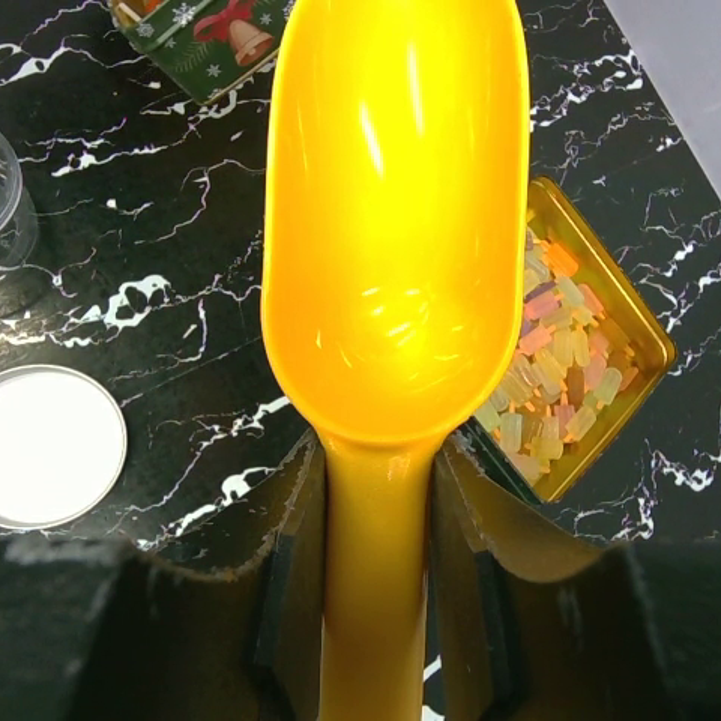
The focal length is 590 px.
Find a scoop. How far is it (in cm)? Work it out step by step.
Location: (401, 108)
Opposite edges: (268, 353), (507, 364)
Size in pixels = √((507 - 268)² + (364 - 353)²) = 239 px
Real size ≈ 5.0 cm
Distance = focal length × real size / size in pixels = 590 × 5.0 / 239 = 12.3 cm
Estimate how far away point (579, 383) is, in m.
0.435
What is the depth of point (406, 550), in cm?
12.1
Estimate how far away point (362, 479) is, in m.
0.118
